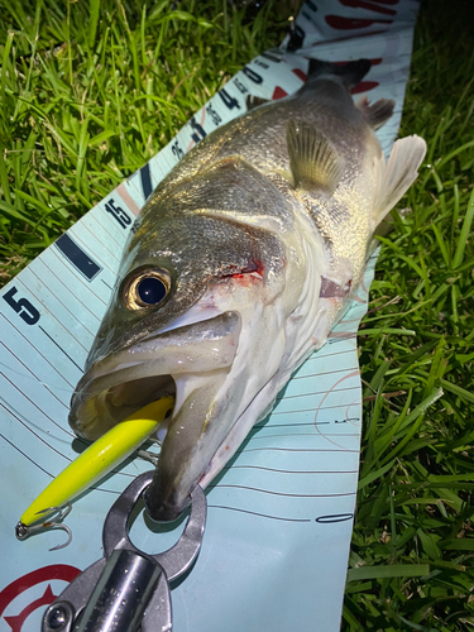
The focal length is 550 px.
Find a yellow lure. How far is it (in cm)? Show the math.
Location: (99, 459)
Endpoints: (22, 523), (173, 398)
Size in the image = sqrt((173 - 22)^2 + (523 - 398)^2) = 196 px
True size: about 8.0 cm
Distance = focal length * true size / size in the image = 550 * 8.0 / 196 = 22.4 cm
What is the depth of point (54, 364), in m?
0.277
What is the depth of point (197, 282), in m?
0.231
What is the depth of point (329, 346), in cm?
31.1
